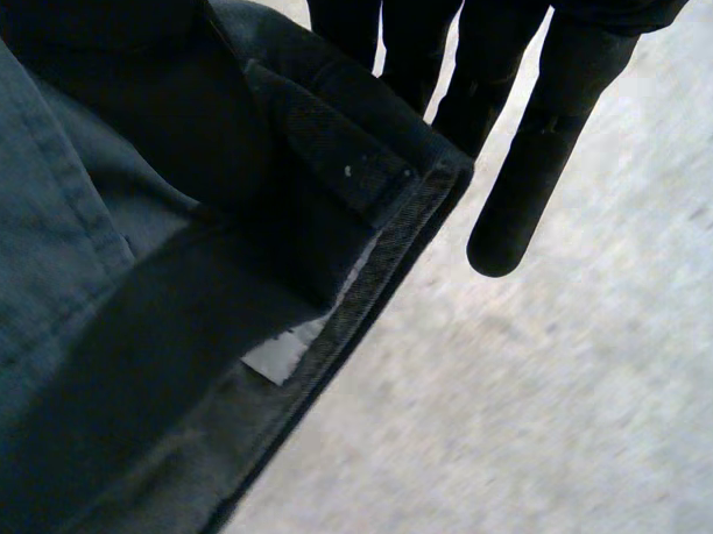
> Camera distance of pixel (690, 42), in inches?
Depth: 23.8 inches.
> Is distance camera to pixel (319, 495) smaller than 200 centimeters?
Yes.
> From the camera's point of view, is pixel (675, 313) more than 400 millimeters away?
Yes.
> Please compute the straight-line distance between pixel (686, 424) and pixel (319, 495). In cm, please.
About 50.4 centimeters apart.
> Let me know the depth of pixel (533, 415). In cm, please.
Depth: 62.7 centimeters.
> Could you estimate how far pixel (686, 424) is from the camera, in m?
Its depth is about 0.580 meters.
